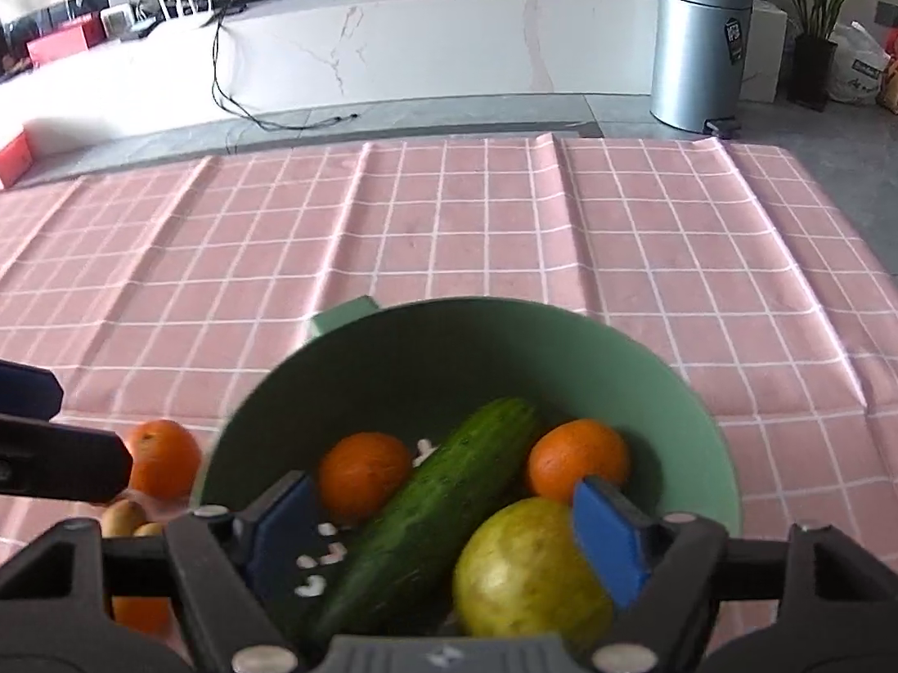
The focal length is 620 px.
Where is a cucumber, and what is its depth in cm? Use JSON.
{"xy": [432, 509], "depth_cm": 23.7}
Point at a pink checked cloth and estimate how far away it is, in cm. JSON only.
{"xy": [538, 214], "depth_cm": 47.3}
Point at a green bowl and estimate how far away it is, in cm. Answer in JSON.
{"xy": [481, 329], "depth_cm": 28.1}
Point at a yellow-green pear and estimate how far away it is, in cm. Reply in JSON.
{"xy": [522, 575], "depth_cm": 20.1}
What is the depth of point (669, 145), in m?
0.551
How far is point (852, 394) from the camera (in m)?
0.316
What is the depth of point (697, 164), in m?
0.522
